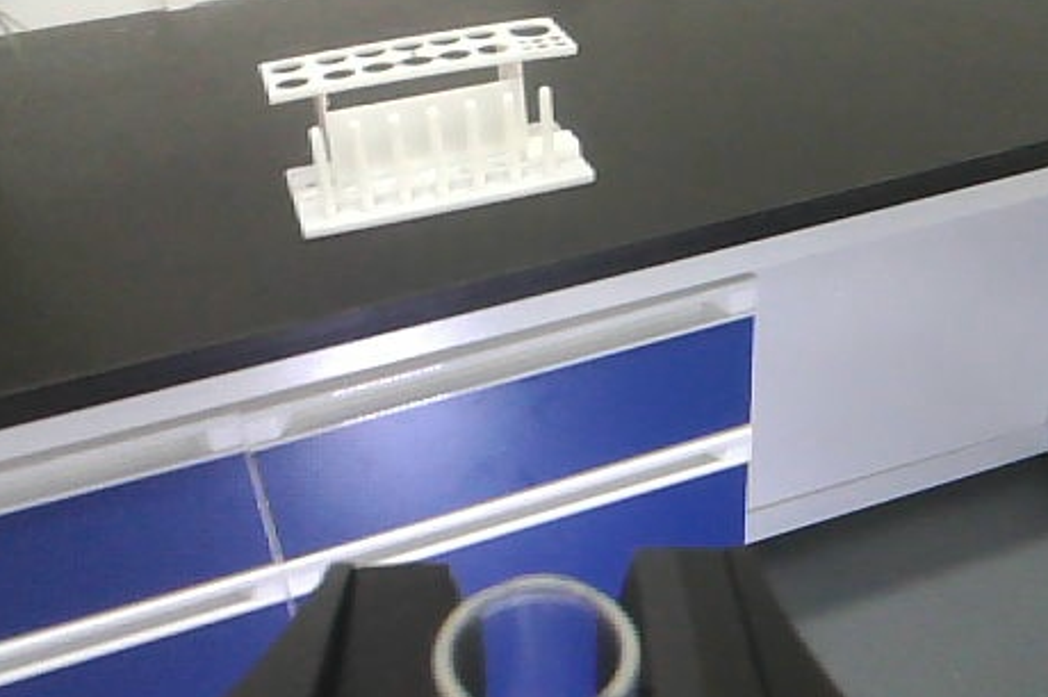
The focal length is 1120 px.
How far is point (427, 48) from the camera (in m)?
0.801
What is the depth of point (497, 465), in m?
0.841
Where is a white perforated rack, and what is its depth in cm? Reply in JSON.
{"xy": [452, 149], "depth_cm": 82.0}
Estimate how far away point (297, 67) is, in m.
0.794
